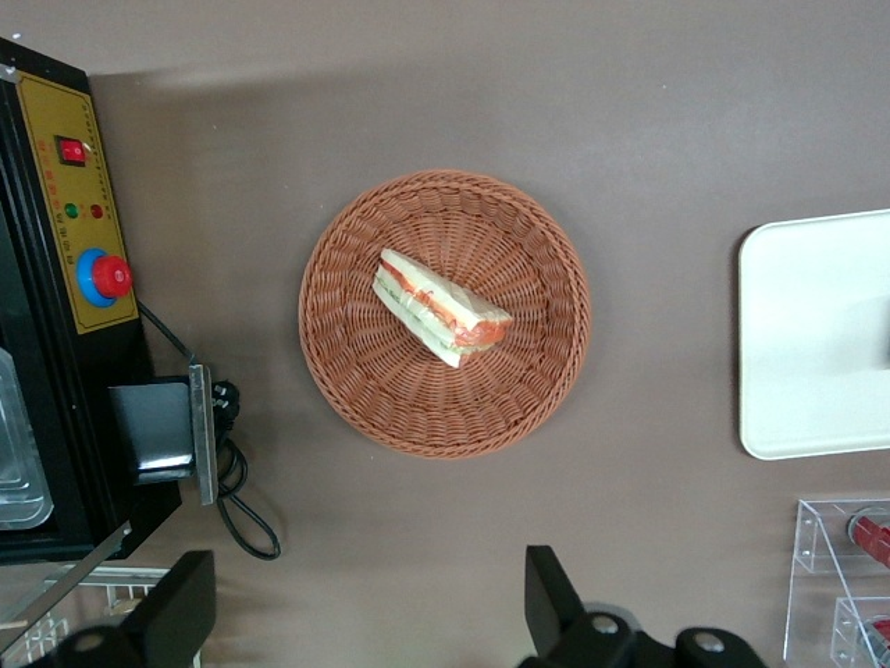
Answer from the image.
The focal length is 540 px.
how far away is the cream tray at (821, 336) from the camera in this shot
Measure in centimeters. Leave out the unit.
58
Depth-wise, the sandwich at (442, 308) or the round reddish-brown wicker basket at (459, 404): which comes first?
sandwich
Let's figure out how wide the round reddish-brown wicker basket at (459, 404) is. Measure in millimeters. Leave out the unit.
294
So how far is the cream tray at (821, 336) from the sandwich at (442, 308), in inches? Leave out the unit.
17
